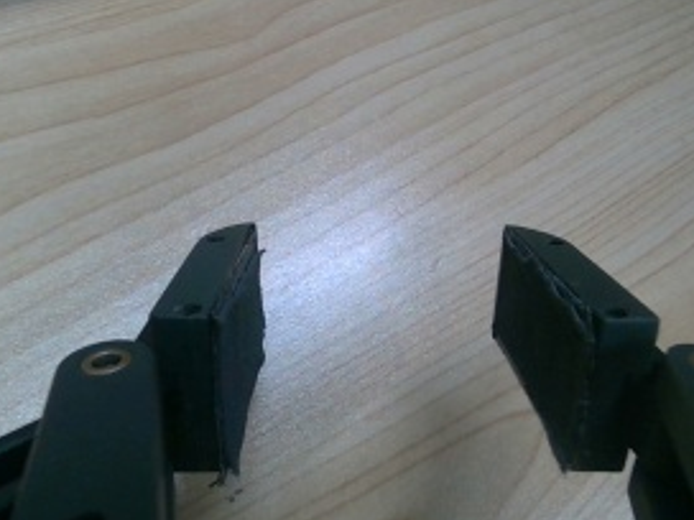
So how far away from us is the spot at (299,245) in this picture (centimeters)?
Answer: 12.8 cm
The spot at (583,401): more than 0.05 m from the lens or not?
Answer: yes
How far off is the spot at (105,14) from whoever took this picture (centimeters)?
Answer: 14.5 cm
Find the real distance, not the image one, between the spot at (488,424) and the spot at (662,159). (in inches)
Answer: 4.2 in
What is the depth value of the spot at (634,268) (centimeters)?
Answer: 14.8 cm
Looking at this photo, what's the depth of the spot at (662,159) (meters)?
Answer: 0.171 m
